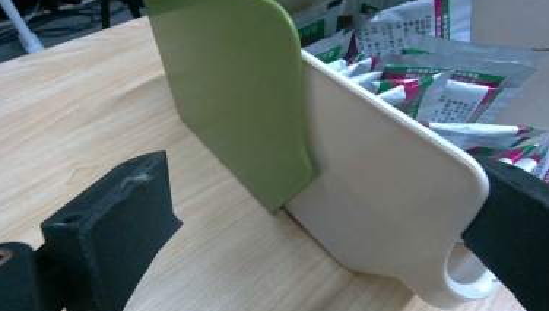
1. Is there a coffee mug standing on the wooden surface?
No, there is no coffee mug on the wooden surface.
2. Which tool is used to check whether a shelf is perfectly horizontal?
A spirit level.
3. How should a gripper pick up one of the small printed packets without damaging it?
Pinch it gently by an edge.
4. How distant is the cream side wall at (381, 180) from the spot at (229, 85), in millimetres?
87 mm
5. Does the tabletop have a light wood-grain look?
Yes, the tabletop has a light wood-grain look.
